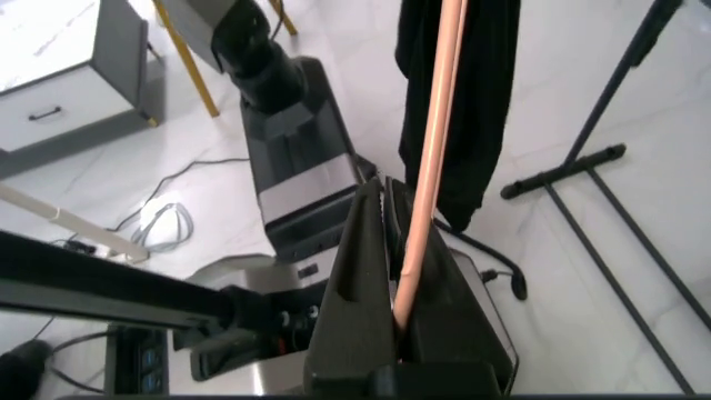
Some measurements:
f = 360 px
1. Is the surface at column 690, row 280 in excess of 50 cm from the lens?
yes
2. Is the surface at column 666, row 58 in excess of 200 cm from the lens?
no
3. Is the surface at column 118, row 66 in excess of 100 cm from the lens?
yes
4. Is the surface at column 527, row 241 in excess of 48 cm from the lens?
yes
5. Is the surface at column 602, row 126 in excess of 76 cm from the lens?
yes
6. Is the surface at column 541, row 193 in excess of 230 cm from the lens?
no
